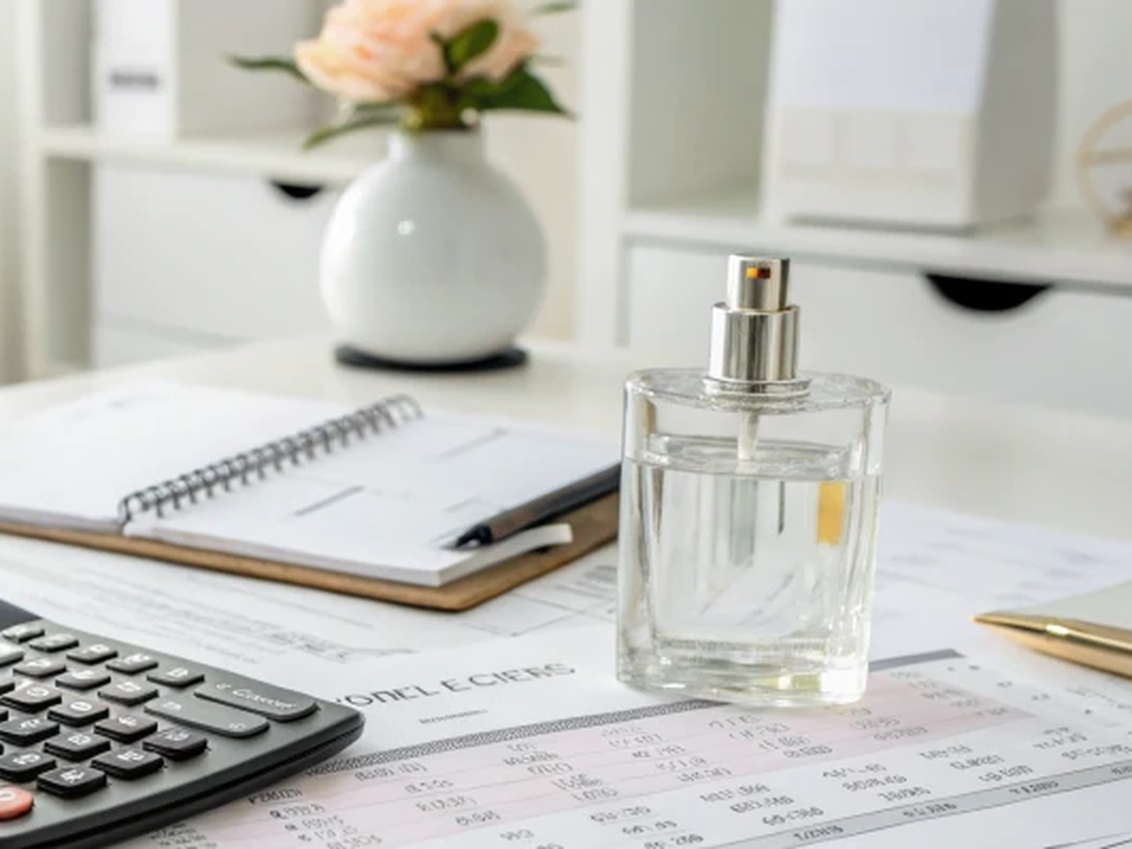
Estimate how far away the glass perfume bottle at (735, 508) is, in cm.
59.6
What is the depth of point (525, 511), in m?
0.783
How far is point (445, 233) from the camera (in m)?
1.170
